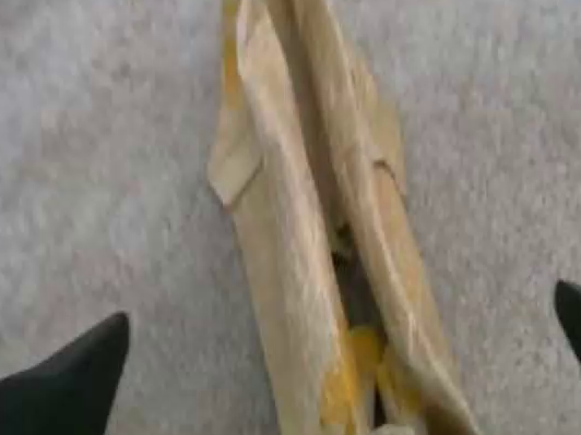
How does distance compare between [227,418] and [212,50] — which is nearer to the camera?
[227,418]

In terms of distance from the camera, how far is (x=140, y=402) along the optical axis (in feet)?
0.605

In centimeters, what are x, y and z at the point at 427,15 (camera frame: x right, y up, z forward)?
(6.4, 7.1, 25.3)

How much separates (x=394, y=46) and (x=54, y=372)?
192 millimetres

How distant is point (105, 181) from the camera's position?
0.214 metres

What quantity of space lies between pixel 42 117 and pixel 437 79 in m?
0.169

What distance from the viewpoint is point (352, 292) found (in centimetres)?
19.4

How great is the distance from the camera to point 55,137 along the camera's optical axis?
220 millimetres

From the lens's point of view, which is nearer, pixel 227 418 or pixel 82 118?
pixel 227 418

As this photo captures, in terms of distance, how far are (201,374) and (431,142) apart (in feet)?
0.392

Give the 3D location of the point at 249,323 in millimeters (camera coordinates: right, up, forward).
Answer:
(-15, -29, 196)

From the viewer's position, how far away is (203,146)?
0.727 ft

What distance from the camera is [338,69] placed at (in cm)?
18.2

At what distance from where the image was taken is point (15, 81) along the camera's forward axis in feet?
0.752

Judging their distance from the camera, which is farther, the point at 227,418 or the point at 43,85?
the point at 43,85

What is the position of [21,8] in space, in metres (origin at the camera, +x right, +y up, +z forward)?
(-0.119, 0.070, 0.243)

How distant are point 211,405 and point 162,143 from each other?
84 mm

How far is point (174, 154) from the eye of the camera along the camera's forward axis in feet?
0.721

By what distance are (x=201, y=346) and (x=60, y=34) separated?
0.413 ft

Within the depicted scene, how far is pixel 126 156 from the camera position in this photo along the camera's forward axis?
8.62 inches

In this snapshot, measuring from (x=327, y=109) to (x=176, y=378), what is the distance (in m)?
0.087
